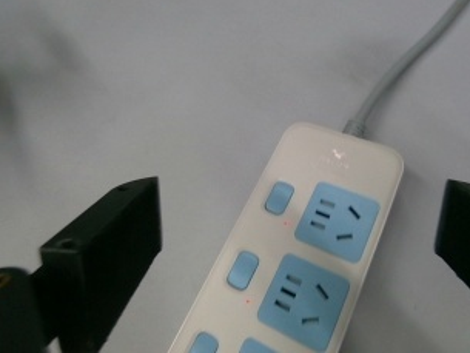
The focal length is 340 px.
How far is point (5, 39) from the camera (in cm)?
35.9
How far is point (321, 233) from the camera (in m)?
0.166
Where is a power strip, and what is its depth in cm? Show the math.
Pixel: (275, 304)
Opposite edges: (234, 227), (359, 290)
Apparent span = √((359 - 234)² + (290 - 227)²) = 140 px
True span ≈ 6.8 cm
Depth = focal length · true span / apparent span = 340 · 6.8 / 140 = 16.5 cm
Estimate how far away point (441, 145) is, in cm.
20.4
